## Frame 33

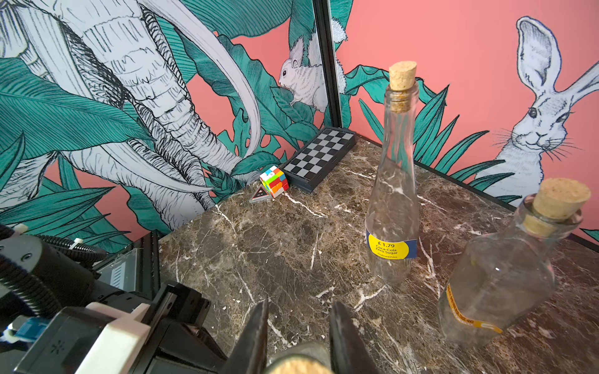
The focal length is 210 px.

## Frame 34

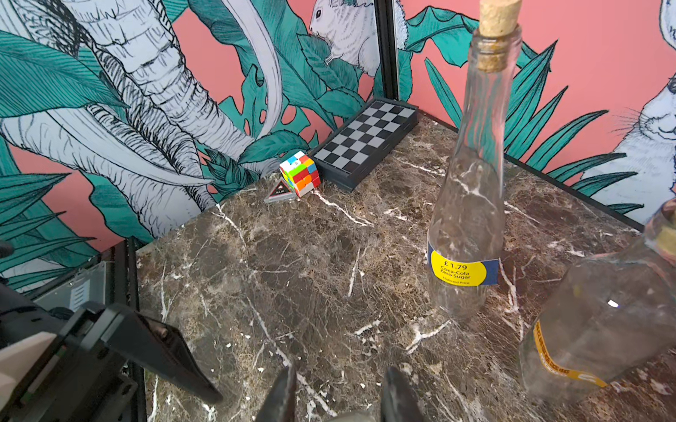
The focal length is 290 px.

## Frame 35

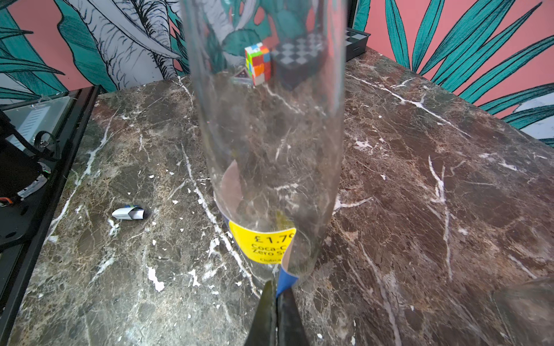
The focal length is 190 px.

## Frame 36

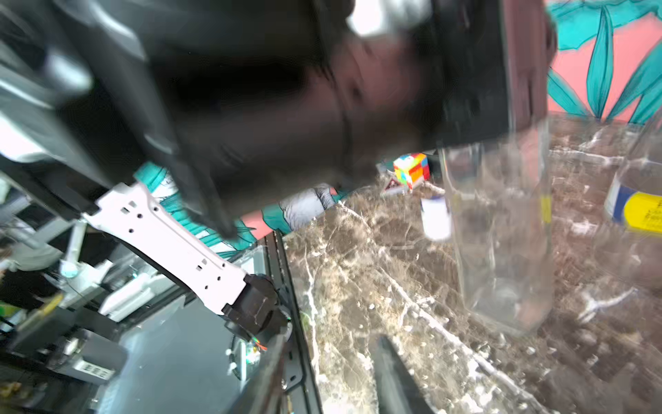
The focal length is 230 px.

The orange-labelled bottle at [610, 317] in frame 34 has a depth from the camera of 7 inches.
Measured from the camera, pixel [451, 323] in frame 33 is 11 inches away.
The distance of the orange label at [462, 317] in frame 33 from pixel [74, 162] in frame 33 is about 31 inches.
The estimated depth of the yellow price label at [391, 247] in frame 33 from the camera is 12 inches.
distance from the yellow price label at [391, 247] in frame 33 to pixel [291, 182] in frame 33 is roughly 15 inches
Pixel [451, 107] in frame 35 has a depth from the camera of 14 inches.
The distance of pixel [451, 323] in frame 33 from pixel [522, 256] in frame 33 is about 6 inches.
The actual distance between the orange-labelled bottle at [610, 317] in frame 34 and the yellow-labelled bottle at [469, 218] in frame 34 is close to 4 inches.
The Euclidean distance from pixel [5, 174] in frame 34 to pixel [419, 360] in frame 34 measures 28 inches.
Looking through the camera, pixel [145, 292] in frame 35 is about 8 inches away.
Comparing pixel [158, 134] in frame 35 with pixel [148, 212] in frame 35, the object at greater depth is pixel [158, 134] in frame 35.
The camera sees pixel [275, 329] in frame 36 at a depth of 16 inches.
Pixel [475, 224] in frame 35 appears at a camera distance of 9 inches.
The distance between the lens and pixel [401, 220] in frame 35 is 9 inches.
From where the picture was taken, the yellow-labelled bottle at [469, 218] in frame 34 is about 10 inches away.
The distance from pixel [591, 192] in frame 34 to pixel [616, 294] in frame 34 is 15 inches.
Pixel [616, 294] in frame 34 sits 7 inches from the camera.
